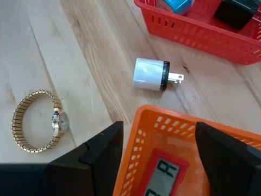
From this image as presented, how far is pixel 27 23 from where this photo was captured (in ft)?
0.739

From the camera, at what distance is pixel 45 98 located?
0.201m

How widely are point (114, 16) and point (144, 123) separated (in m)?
0.147

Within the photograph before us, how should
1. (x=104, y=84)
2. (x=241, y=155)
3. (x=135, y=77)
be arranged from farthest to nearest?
(x=104, y=84) > (x=135, y=77) > (x=241, y=155)

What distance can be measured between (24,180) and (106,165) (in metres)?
0.041

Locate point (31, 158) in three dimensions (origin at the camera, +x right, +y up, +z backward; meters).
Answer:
(-0.101, -0.062, -0.187)

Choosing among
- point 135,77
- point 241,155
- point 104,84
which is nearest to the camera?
point 241,155

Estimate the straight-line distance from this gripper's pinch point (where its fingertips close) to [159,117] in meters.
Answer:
0.036

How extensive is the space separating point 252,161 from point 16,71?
237 millimetres

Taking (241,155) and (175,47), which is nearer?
(241,155)

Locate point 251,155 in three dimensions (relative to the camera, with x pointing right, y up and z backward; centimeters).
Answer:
(4.5, -2.1, -6.1)

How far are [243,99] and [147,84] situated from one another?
0.370 ft

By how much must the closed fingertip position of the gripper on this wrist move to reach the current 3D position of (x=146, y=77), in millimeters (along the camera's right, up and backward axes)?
(-3, 39, -64)

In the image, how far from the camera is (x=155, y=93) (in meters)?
0.197

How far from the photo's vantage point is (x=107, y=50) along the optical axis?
212 mm

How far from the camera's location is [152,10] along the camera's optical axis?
15.7 cm

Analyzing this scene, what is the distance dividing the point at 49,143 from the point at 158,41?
0.163 meters

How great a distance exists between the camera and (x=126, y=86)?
20.0 centimetres

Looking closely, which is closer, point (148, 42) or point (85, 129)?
point (85, 129)

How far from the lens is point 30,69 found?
21.1cm

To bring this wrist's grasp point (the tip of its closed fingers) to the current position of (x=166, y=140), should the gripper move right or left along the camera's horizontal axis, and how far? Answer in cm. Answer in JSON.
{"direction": "right", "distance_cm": 2.0}

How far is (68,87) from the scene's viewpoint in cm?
20.3

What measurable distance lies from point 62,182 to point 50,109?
170 millimetres

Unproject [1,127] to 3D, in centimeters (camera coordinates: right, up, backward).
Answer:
(-13.7, -3.2, -19.6)

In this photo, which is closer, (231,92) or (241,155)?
(241,155)

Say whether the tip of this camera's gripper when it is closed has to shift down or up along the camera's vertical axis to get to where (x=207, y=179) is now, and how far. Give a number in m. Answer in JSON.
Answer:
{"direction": "down", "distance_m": 0.063}

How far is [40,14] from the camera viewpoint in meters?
0.228
